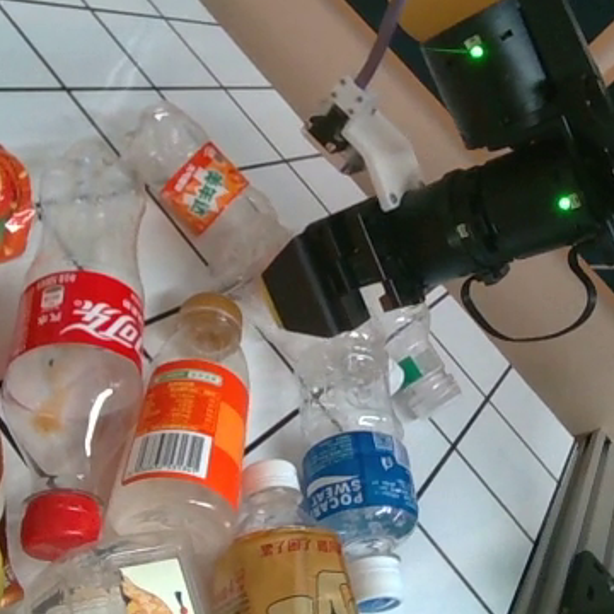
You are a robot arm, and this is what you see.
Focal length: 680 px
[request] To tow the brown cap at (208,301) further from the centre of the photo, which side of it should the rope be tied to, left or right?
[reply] left
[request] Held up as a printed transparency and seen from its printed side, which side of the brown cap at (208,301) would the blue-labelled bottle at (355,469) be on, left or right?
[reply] right
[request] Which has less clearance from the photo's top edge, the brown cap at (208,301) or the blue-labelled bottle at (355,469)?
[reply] the brown cap
